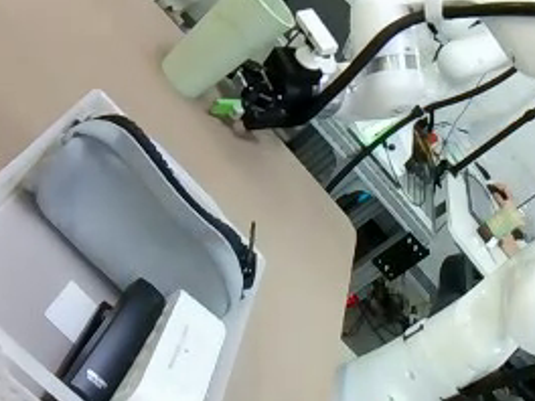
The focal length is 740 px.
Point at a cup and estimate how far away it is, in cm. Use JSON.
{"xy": [248, 21], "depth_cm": 81.0}
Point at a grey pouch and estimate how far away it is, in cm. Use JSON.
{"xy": [114, 193], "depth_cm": 54.8}
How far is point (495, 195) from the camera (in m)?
2.34
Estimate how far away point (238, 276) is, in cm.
57.0
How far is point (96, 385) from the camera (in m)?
0.47
